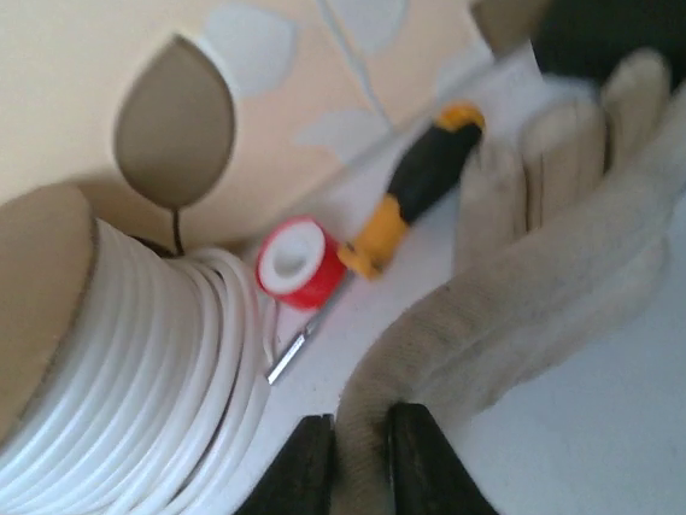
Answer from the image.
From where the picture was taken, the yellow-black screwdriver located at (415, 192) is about 9.4 inches away.
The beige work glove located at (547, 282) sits 4.9 inches from the camera.
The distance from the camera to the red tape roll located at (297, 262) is 10.5 inches.
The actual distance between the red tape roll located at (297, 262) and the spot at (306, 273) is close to 0.5 inches.
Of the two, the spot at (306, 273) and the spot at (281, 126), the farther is the spot at (281, 126).
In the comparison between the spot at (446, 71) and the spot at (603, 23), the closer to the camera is the spot at (603, 23).
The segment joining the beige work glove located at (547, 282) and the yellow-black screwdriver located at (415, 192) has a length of 4.8 inches.
